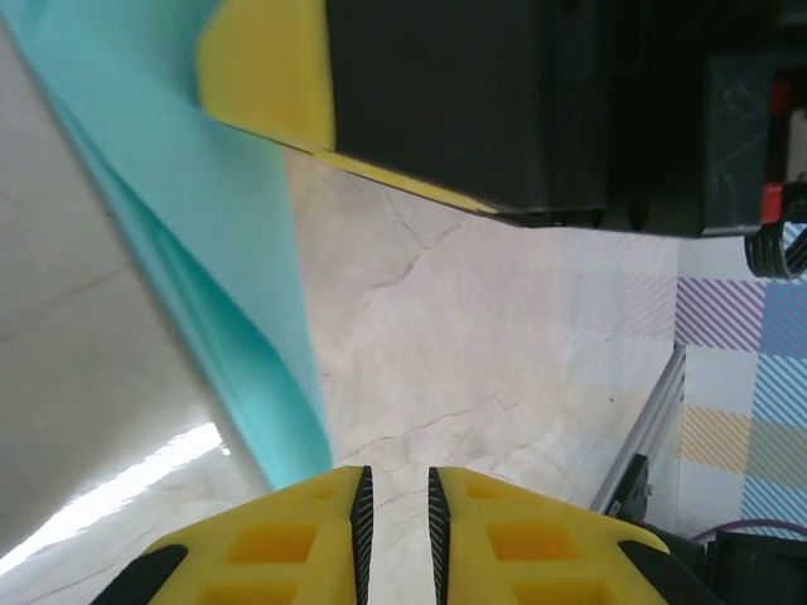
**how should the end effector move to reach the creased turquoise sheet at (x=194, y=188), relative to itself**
4 centimeters left, then 5 centimeters up, then 4 centimeters forward.

